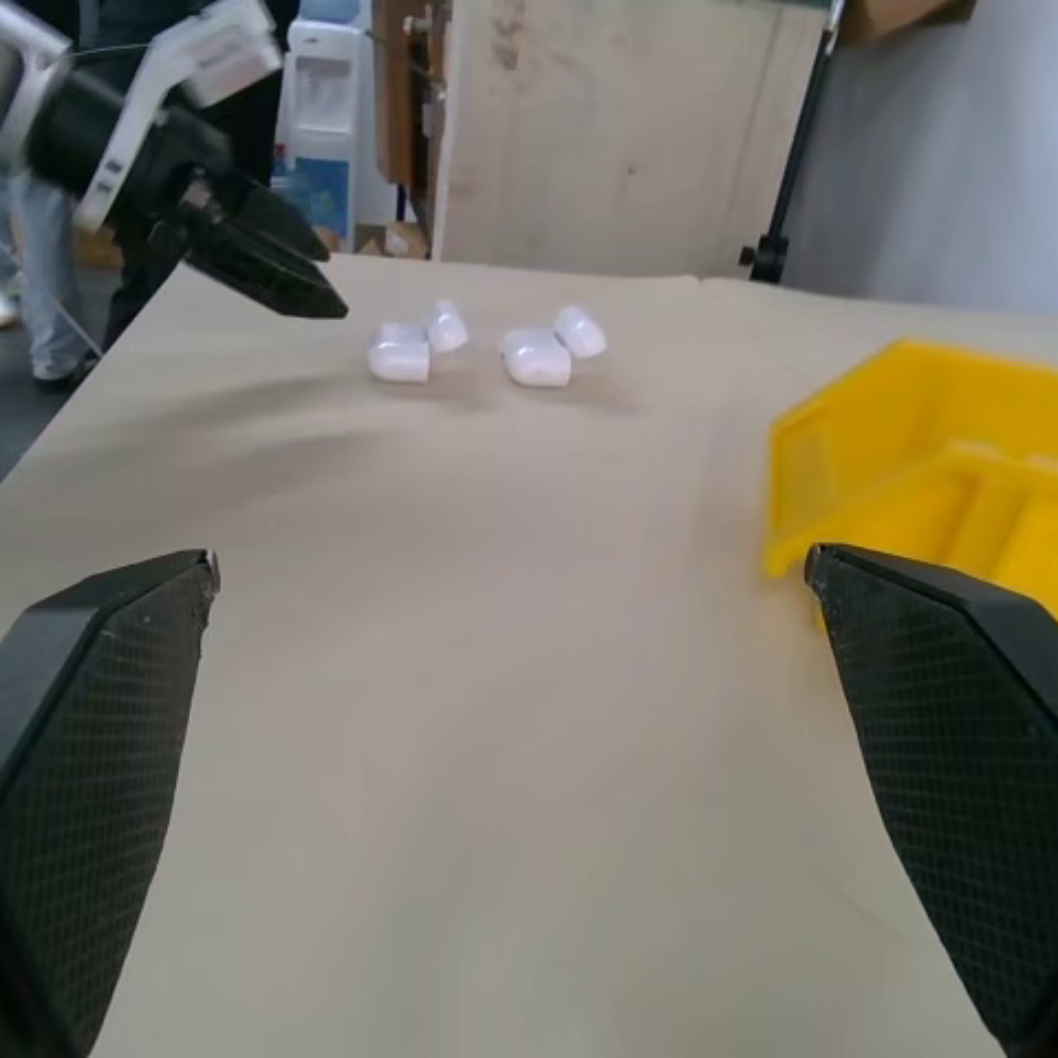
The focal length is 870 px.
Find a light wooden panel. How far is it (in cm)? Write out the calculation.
Position in the image: (629, 133)
Endpoints: (442, 132), (792, 140)
Apparent size = √((792 - 442)² + (140 - 132)²) = 350 px
Actual size ≈ 41.1 cm
Distance from the camera = focal length × actual size / apparent size = 870 × 41.1 / 350 = 102.2 cm
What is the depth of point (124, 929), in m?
0.08
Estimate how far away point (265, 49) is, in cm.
35.4
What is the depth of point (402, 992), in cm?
17.2
